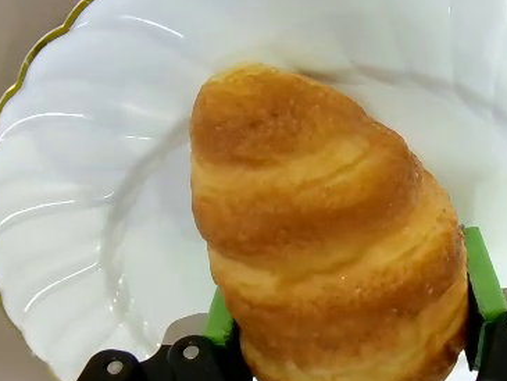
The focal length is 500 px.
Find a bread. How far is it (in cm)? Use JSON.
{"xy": [328, 264], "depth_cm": 9.6}
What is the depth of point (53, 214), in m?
0.125
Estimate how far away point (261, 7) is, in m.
0.104
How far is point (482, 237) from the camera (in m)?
0.145
